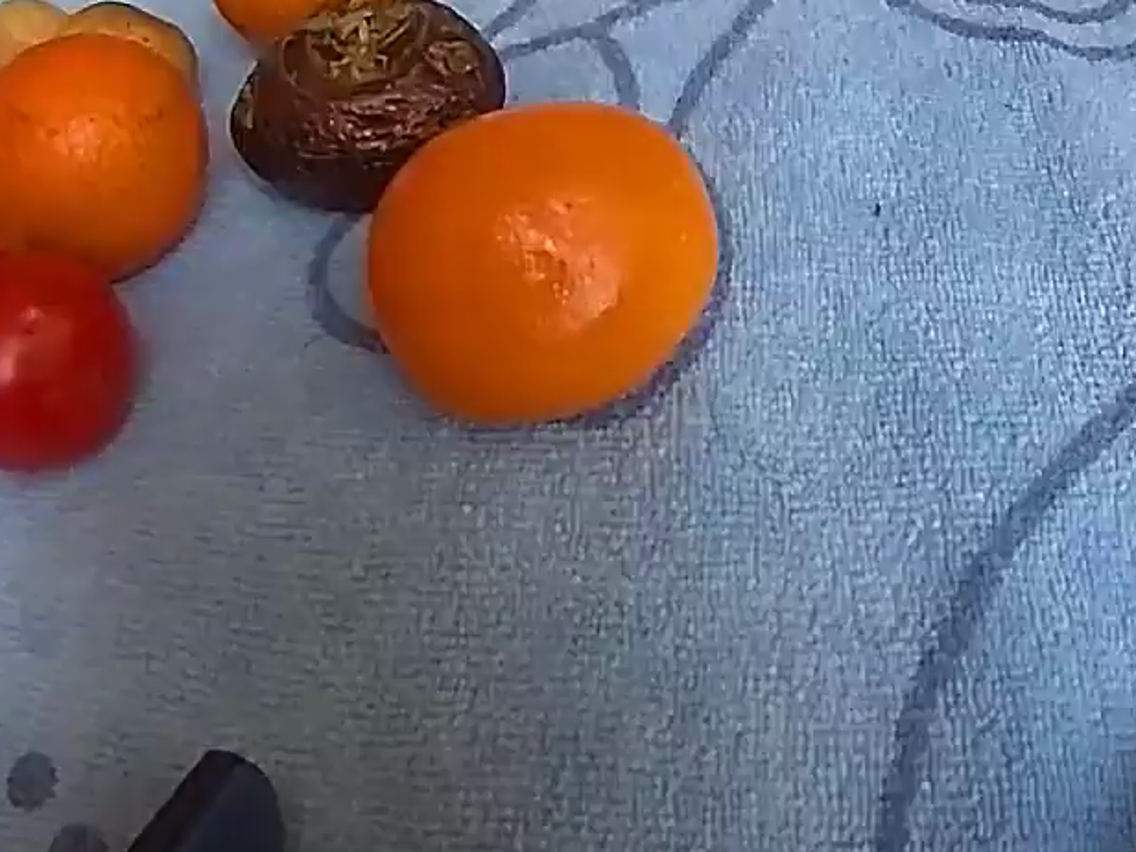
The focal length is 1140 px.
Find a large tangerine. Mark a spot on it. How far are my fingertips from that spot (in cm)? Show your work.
Where the fingertips would meet: at (747, 745), depth ≈ 12.9 cm
Large tangerine: at (543, 259), depth ≈ 12.1 cm
Forward = object depth - fingertip depth = 12.1 - 12.9 = -0.8 cm
Right of the fingertips ≈ -2.2 cm
Down from the fingertips ≈ -5.5 cm
Distance = √(forward² + right² + down²) = √((-0.8)² + (-2.2)² + (-5.5)²) = 6.0 cm
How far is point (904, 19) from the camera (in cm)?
18.6
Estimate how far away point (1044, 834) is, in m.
0.107
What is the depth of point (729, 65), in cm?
17.8
